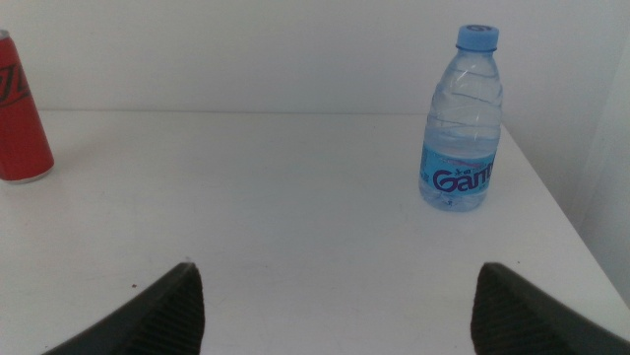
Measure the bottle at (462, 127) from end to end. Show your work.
Actual span ≈ 16.6 cm
Edges: (449, 210), (480, 25)
Span in the image = sqrt((480 - 449)^2 + (210 - 25)^2) = 188 px
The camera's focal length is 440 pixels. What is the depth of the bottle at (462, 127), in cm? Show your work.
Distance from the camera = focal length * actual span / span in the image = 440 * 16.6 / 188 = 38.9 cm
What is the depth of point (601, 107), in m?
0.610
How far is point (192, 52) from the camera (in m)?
0.599
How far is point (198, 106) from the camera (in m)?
0.641
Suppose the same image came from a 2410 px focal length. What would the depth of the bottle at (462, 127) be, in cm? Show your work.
Distance from the camera = focal length * actual span / span in the image = 2410 * 16.6 / 188 = 212.8 cm
